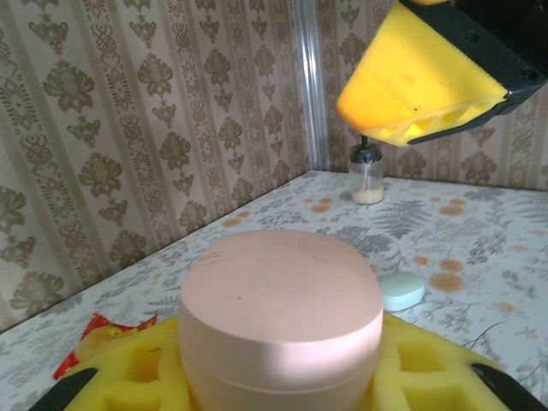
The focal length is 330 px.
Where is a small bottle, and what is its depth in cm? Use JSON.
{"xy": [367, 175], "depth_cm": 64.1}
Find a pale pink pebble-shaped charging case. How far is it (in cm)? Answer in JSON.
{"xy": [282, 309], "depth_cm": 5.3}
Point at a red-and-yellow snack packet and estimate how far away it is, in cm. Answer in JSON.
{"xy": [95, 338], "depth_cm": 36.8}
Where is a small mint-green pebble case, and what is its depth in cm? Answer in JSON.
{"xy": [402, 292], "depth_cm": 37.1}
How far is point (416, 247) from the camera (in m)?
0.49
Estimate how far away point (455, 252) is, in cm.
46.9
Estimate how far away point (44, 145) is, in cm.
46.7
